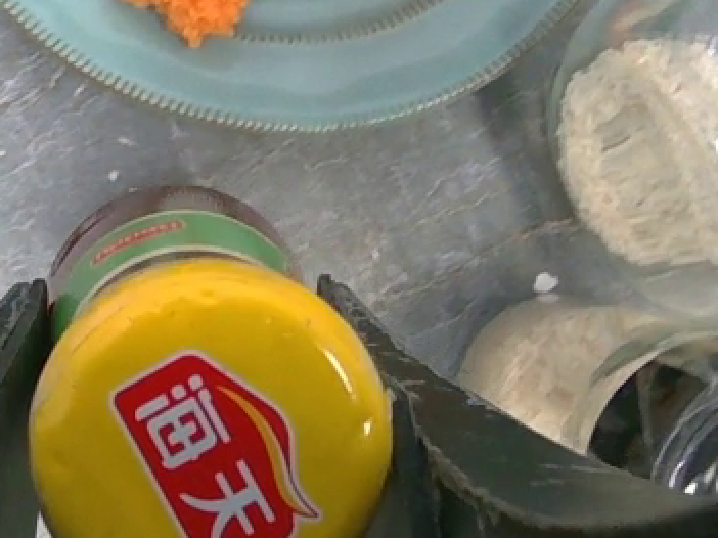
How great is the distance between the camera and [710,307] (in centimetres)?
24.3

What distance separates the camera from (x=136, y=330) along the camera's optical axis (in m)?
0.078

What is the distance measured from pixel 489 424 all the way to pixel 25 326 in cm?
6.2

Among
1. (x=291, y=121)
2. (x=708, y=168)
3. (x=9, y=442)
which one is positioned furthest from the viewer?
(x=291, y=121)

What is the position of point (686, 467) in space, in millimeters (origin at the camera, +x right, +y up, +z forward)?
(59, -36, 179)

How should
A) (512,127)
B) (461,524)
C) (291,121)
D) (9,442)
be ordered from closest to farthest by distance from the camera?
(461,524), (9,442), (291,121), (512,127)

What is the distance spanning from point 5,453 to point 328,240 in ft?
0.604

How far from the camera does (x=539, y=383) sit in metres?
0.239

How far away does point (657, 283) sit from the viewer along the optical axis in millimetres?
255

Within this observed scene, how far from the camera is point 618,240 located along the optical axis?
26.1cm

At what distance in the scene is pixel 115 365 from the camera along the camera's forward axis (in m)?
0.078

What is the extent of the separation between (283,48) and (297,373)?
18.3 cm

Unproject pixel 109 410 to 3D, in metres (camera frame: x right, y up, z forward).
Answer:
(-0.022, -0.013, 0.078)

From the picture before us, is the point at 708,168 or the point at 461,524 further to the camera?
the point at 708,168

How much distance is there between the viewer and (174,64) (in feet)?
0.786

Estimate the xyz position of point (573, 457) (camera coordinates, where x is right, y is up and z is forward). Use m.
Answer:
(0.019, -0.017, 0.089)

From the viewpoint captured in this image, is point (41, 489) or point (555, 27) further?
point (555, 27)

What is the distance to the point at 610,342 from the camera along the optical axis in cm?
22.8

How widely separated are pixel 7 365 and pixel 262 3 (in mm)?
174

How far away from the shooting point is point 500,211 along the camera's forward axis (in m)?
0.283

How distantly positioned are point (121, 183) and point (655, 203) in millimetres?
146

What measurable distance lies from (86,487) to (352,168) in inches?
7.93

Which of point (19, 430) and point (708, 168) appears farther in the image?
point (708, 168)
